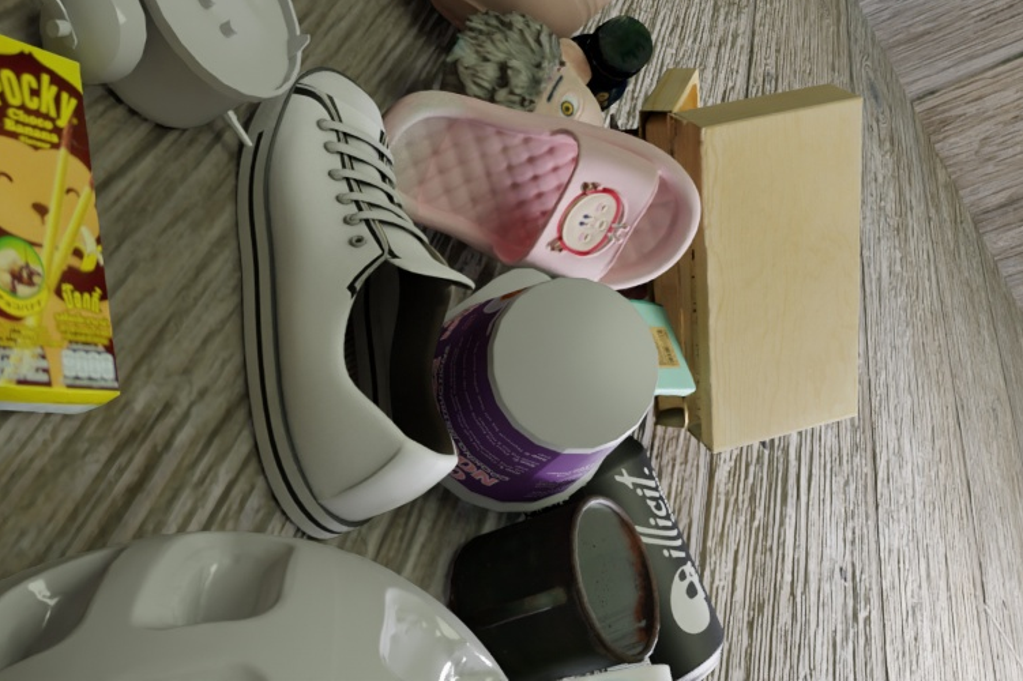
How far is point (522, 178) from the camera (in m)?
0.728
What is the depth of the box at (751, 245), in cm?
91.3
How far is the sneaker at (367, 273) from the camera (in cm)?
61.4
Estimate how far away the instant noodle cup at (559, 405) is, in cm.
63.8
